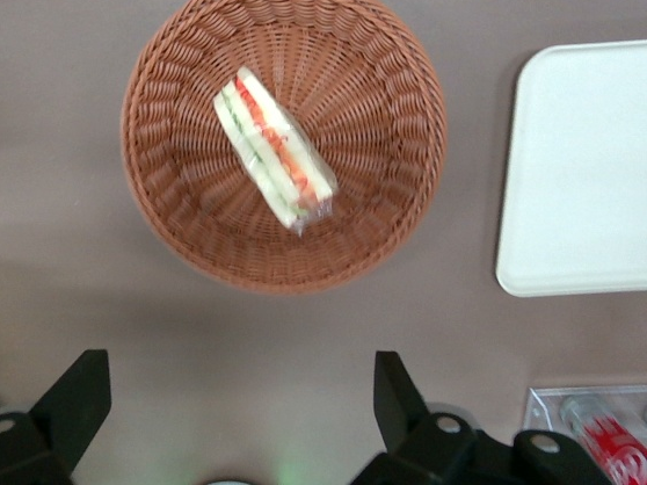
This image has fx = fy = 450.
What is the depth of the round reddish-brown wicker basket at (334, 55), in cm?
40.1
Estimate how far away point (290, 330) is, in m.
0.536
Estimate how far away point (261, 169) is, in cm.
36.4
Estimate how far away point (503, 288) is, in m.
0.502
